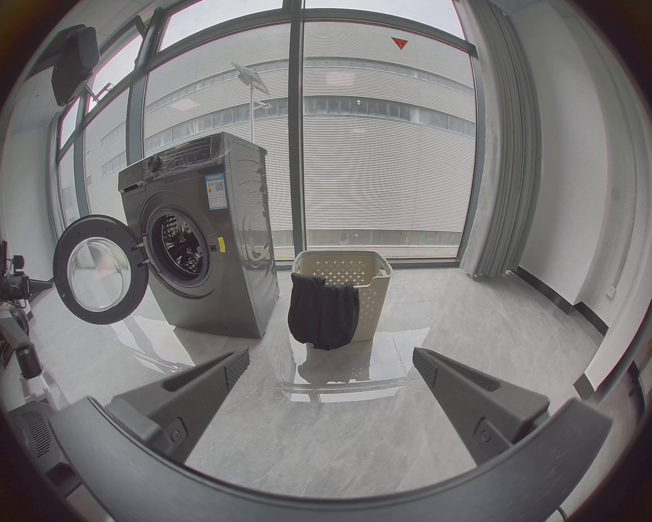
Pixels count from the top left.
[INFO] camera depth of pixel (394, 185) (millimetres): 1206
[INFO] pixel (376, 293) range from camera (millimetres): 631
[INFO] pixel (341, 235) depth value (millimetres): 1371
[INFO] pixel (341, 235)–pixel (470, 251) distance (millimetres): 1087
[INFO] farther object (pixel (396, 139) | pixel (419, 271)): pixel (419, 271)
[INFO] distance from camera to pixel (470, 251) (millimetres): 1194
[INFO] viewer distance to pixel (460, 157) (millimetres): 1081
